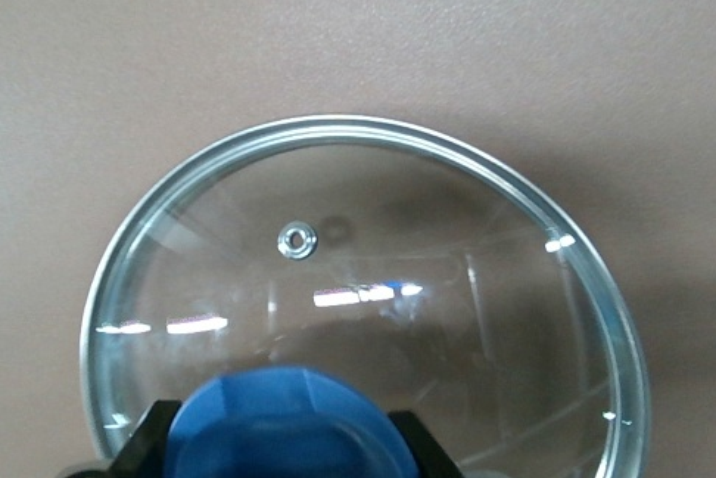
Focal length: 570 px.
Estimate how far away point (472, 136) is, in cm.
17.5
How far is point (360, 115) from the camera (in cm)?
17.8
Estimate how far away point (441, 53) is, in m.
0.172
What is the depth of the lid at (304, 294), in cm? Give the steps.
True size ~ 17.2 cm
Opposite edges: (99, 270), (633, 333)
Size in the image = sqrt((633 - 99)**2 + (333 - 270)**2) = 538 px
Distance from the camera = focal length * true size / size in the image = 570 * 17.2 / 538 = 18.2 cm
